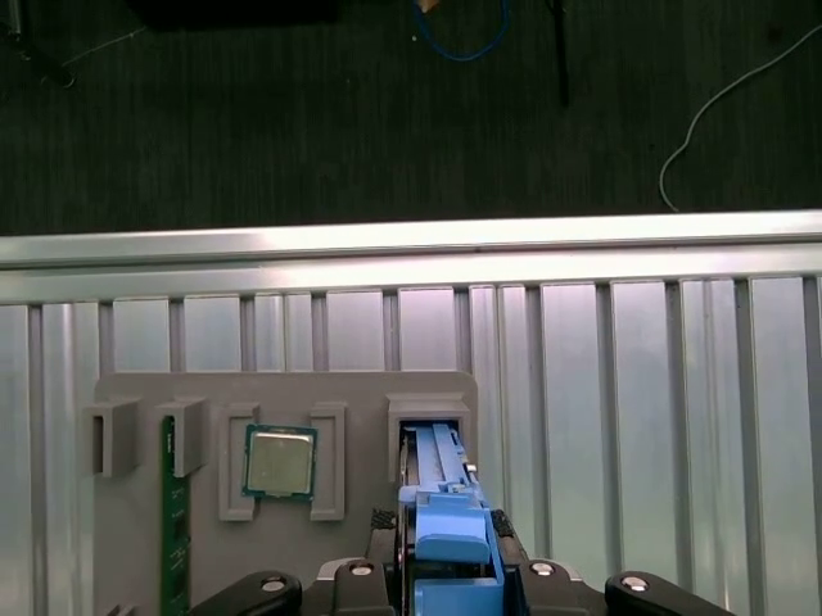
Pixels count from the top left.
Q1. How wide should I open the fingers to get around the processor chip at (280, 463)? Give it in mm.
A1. ~36 mm.

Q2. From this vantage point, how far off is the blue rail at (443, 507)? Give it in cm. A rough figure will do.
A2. ~14 cm.

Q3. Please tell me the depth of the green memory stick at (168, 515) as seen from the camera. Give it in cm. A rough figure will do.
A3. ~25 cm.

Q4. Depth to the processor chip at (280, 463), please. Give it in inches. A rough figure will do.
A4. ~10 in.

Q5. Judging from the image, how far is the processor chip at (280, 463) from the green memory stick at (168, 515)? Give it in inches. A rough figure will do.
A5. ~2 in.

